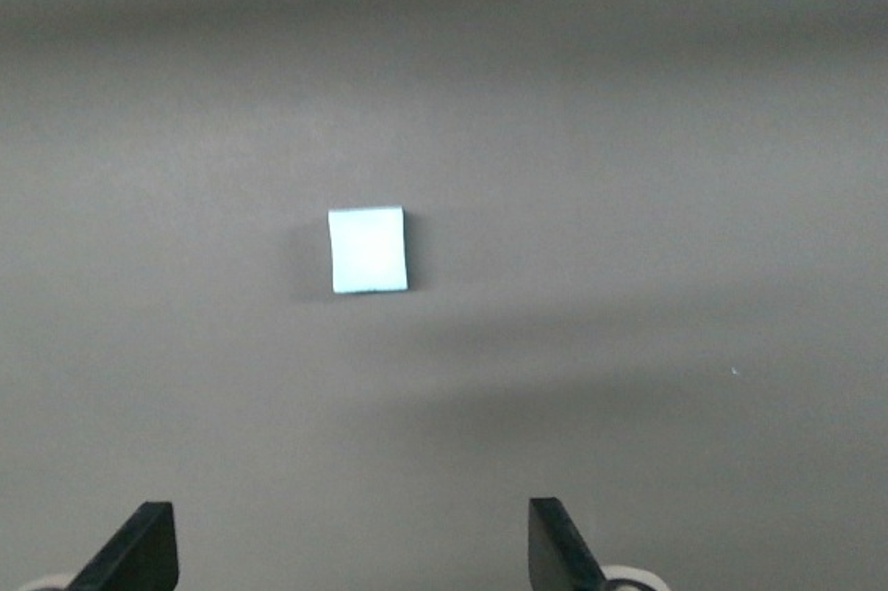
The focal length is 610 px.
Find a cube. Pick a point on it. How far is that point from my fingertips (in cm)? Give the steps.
Where the fingertips would meet: pixel (354, 539), depth ≈ 16.4 cm
Cube: pixel (368, 250), depth ≈ 46.7 cm
Forward = object depth - fingertip depth = 46.7 - 16.4 = 30.3 cm
Right of the fingertips ≈ -0.8 cm
Down from the fingertips ≈ -10.8 cm
Distance = √(forward² + right² + down²) = √(30.3² + (-0.8)² + (-10.8)²) = 32.2 cm
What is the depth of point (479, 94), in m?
0.505
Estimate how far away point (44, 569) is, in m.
0.575
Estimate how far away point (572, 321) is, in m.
0.534
